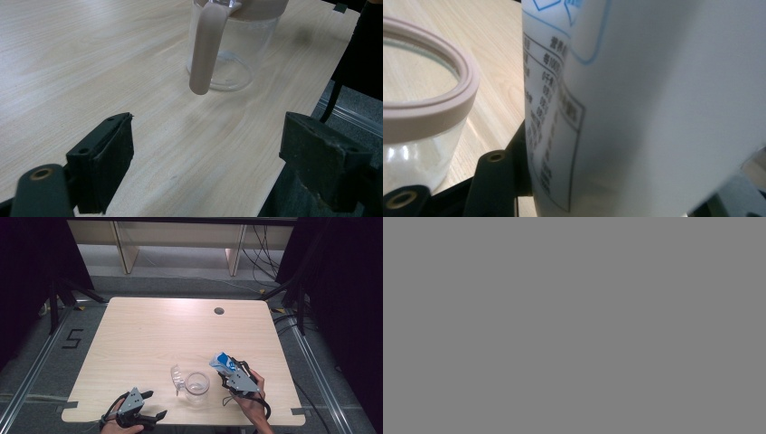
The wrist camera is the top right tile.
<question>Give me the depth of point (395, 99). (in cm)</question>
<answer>17.7</answer>
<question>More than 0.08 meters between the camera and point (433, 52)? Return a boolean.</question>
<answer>true</answer>
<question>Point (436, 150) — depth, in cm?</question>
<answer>16.3</answer>
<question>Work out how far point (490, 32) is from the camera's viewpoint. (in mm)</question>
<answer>355</answer>
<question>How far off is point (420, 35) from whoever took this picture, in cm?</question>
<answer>11.2</answer>
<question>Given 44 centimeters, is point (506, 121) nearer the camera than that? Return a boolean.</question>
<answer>true</answer>
